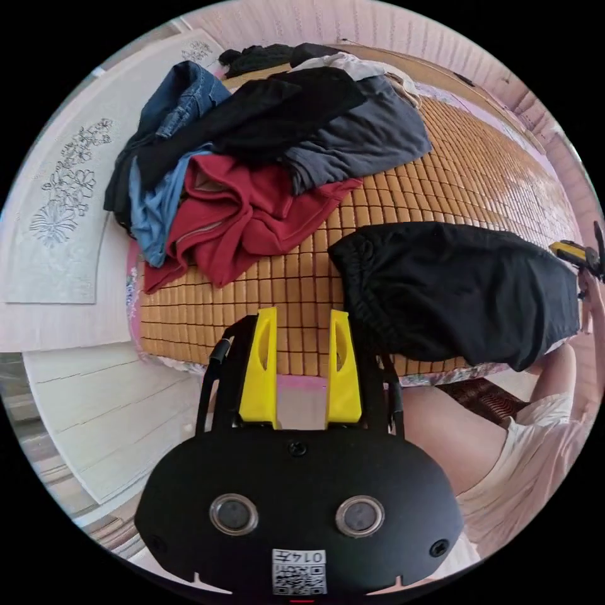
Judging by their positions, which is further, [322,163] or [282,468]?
[322,163]

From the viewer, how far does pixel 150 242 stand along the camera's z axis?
0.295 metres

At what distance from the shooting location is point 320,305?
12.18 inches

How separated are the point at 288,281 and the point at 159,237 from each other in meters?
0.313

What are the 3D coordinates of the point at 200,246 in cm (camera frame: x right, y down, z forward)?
(-20.0, -12.1, 29.5)

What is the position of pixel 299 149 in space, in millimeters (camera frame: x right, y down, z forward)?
(-11, -319, 269)

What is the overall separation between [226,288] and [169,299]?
175 millimetres

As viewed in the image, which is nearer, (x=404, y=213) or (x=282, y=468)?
(x=282, y=468)

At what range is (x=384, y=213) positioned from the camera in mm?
287

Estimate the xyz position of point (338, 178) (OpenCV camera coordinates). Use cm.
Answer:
(6.5, -25.1, 28.4)

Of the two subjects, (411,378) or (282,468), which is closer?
(282,468)

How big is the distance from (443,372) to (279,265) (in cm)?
38.9

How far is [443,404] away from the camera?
9.88 inches

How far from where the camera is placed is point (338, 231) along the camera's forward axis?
0.301 m

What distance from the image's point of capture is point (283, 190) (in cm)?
29.6

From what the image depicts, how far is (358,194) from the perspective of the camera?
0.294 m

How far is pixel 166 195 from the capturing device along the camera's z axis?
0.765 feet

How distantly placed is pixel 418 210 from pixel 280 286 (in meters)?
0.311

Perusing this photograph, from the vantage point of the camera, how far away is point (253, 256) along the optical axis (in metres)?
0.317

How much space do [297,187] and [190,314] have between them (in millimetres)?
346

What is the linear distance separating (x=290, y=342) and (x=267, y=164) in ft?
1.197
